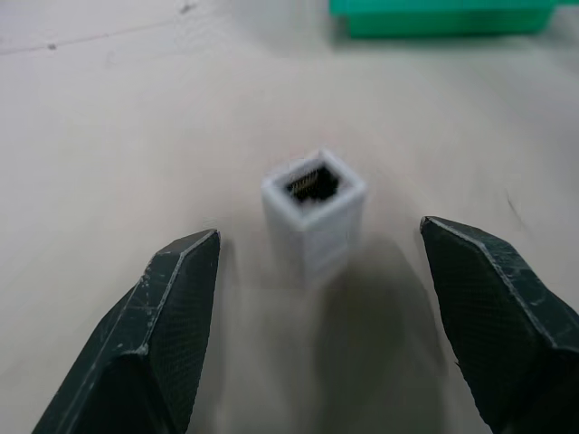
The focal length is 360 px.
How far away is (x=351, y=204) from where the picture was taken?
9.2 centimetres

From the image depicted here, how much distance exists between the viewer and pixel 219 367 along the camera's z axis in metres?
0.089

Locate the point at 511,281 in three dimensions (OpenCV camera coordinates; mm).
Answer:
(40, 11, 63)

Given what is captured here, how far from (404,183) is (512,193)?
1.37 inches

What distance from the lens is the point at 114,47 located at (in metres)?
0.193

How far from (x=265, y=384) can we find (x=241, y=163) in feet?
0.243

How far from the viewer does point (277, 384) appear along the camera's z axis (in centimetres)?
8.5

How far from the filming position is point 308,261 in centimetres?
9.3

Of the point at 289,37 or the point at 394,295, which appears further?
the point at 289,37

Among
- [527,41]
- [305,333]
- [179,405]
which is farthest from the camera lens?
[527,41]

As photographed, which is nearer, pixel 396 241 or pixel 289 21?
pixel 396 241

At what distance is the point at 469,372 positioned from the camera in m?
0.073

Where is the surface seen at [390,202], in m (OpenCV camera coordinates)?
(0.032, -0.005, 0.115)

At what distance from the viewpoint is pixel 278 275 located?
103 millimetres

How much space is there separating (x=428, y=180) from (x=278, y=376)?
0.257ft

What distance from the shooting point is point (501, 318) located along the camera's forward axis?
0.209ft

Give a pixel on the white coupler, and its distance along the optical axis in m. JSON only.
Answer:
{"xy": [314, 204], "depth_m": 0.092}

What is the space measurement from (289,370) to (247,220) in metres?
0.047
